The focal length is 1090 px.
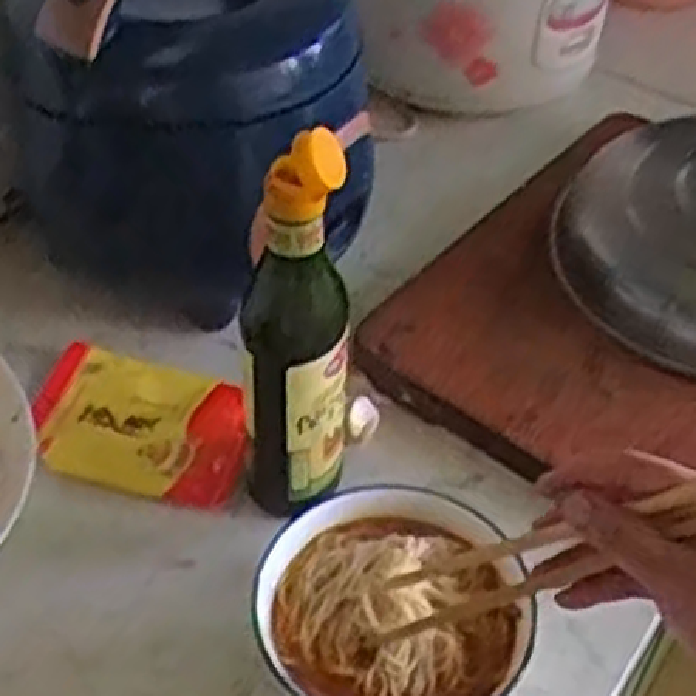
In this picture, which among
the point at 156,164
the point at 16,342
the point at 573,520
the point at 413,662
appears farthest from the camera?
the point at 16,342

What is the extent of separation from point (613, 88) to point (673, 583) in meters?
0.693

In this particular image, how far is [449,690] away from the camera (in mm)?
552

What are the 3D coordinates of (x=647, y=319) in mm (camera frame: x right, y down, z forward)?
(213, -20, 773)

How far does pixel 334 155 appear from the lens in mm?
525

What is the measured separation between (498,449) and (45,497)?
0.293 metres

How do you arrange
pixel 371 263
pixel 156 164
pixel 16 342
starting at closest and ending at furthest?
pixel 156 164, pixel 16 342, pixel 371 263

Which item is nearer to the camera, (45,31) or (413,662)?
(413,662)

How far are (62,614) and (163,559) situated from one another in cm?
6.5

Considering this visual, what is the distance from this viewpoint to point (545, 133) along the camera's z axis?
1.050 m

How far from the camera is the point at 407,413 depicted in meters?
0.753

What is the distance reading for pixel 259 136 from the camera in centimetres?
68.8

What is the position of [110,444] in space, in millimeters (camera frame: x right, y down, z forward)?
(-156, 63, 723)

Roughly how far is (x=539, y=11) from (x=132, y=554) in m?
0.569

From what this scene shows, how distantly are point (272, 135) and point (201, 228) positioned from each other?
8.4 cm

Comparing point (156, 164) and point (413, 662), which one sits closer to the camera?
point (413, 662)

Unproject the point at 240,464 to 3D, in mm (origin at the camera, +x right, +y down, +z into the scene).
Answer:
(-67, 73, 689)

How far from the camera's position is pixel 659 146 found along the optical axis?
85.1 cm

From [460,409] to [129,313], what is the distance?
0.821 feet

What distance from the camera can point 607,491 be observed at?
1.529ft

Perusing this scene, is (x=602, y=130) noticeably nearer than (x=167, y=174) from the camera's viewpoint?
No

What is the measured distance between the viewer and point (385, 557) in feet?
1.955

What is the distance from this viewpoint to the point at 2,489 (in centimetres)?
66.8
